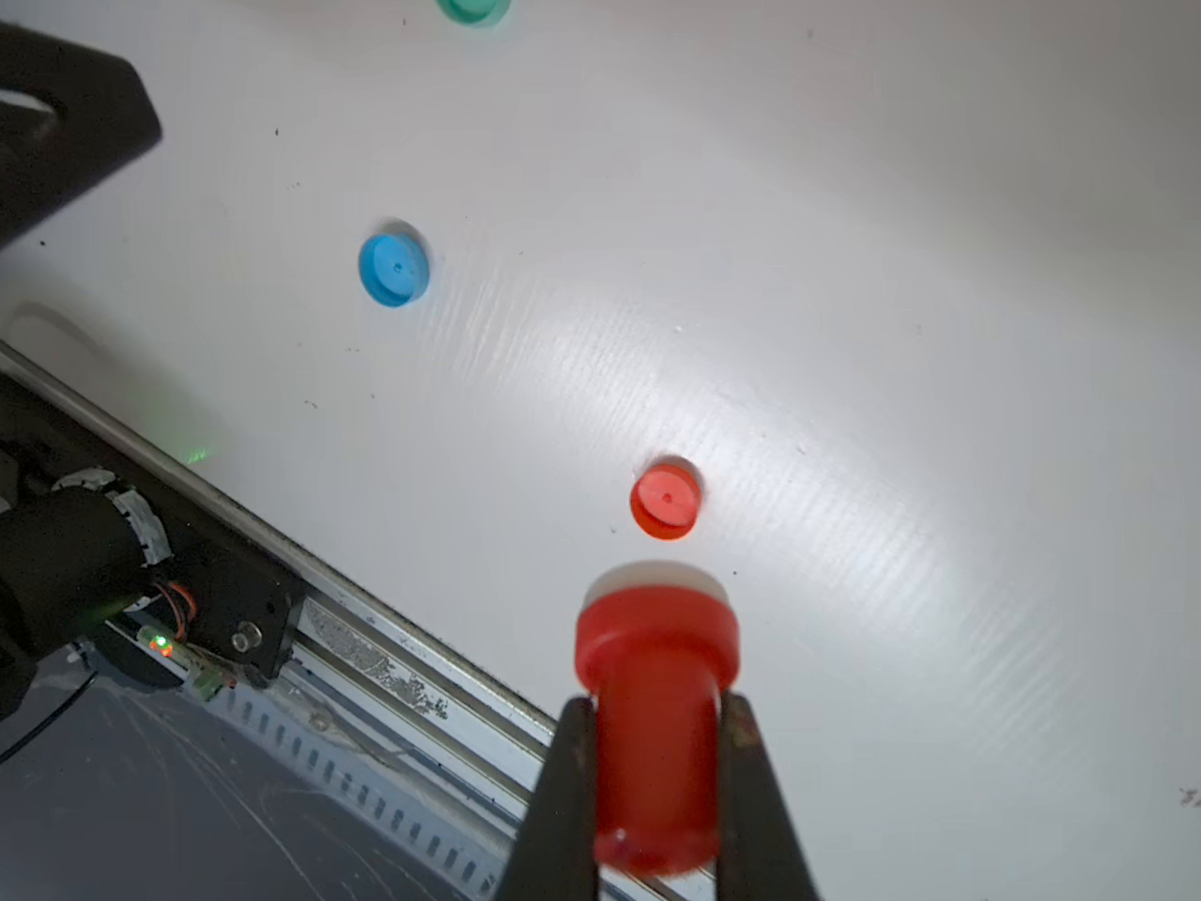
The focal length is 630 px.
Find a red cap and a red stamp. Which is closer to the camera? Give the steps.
Red cap: pixel (667, 499), depth ~ 23.6 cm
Red stamp: pixel (657, 640), depth ~ 9.5 cm
Compare the depths: 9.5 < 23.6
Answer: red stamp
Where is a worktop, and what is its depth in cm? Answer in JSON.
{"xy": [1009, 320], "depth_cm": 19.2}
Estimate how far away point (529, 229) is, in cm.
22.2
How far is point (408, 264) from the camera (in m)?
0.24
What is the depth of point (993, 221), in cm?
18.6
